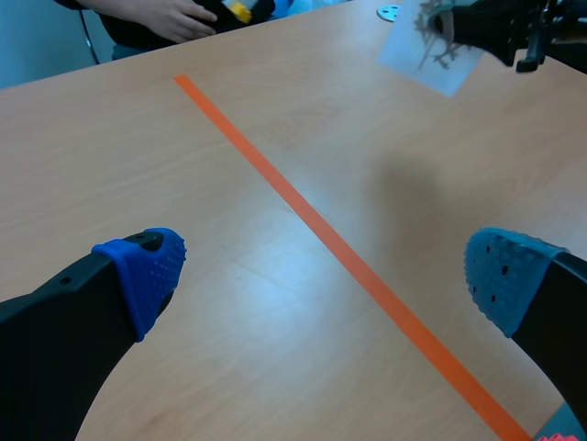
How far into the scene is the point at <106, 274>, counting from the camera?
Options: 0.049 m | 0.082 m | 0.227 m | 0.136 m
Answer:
0.082 m
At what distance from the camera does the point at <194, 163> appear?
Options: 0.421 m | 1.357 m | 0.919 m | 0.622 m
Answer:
0.421 m
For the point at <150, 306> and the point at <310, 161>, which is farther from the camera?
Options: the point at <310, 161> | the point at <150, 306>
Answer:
the point at <310, 161>
